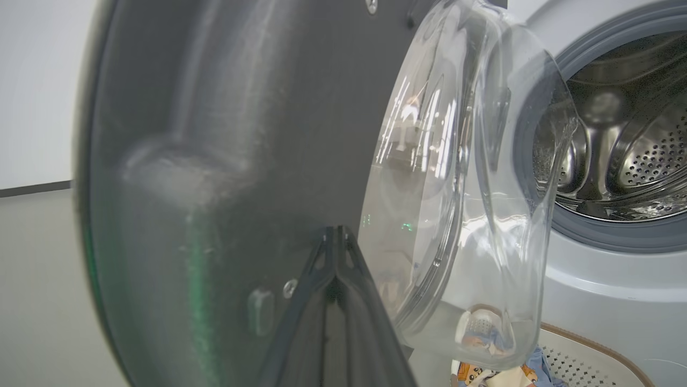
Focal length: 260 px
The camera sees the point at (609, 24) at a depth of 12 in.
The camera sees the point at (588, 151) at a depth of 23 in.
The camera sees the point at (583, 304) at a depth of 17 in.
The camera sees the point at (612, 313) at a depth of 16 in.
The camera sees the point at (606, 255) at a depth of 16 in.
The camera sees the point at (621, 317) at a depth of 16 in.
